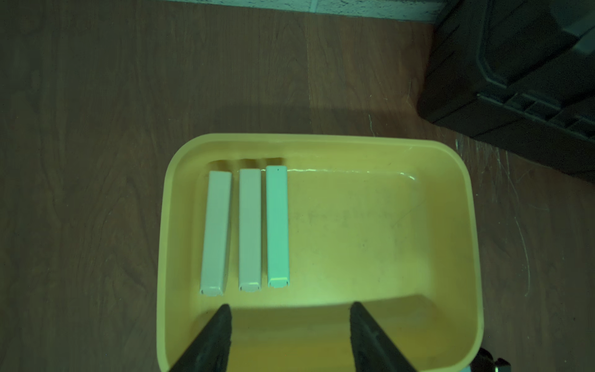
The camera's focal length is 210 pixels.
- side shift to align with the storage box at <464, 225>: Right 21.0 centimetres
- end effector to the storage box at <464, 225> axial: 14.8 centimetres
